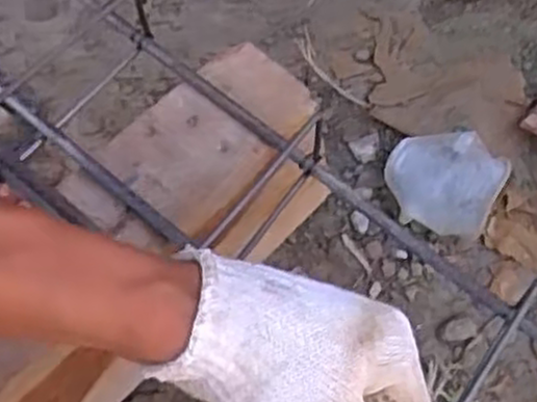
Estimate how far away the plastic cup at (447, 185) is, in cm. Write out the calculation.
Edges: (383, 174), (510, 174)
Physical size ≈ 10.2 cm
Size in the image = 510 - 383 = 127 px
Focal length ≈ 800 px
Distance = focal length · physical size / size in the image = 800 · 10.2 / 127 = 64.3 cm
